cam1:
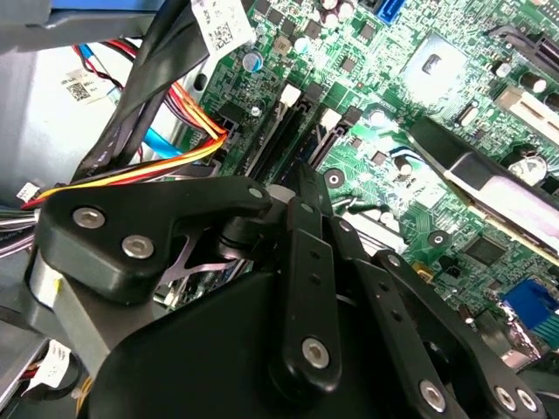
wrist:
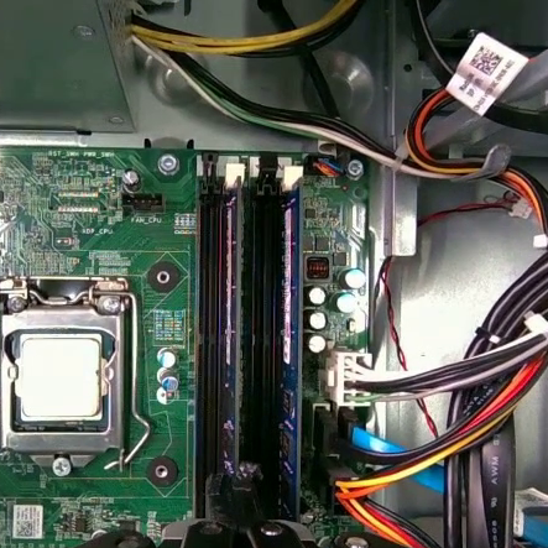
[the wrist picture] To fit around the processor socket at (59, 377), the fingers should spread 3 cm.
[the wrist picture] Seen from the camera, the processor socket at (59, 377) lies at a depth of 18 cm.
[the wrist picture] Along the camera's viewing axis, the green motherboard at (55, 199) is 19 cm out.
